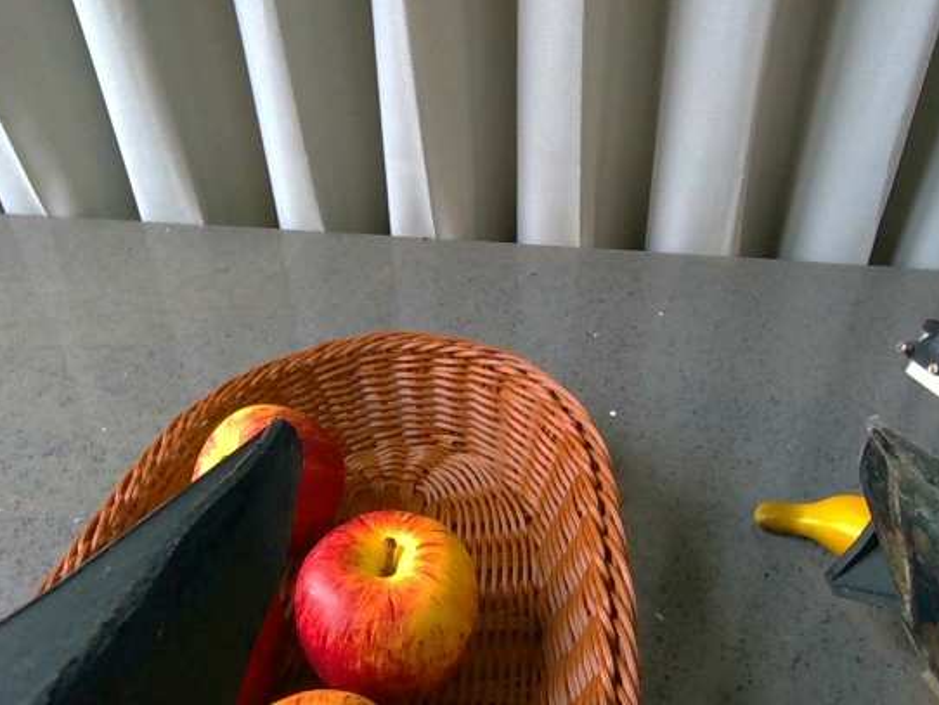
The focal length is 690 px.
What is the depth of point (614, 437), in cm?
45.6
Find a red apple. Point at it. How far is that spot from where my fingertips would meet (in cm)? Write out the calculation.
Where the fingertips would meet: at (571, 445), depth ≈ 10.2 cm
Red apple: at (387, 588), depth ≈ 26.0 cm
Ahead = object depth − fingertip depth = 26.0 − 10.2 = 15.8 cm
Right of the fingertips ≈ -5.5 cm
Down from the fingertips ≈ 8.7 cm
Total distance = √(ahead² + right² + down²) = √(15.8² + (-5.5)² + 8.7²) = 18.9 cm
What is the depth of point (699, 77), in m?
0.585
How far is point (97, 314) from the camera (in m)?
0.588
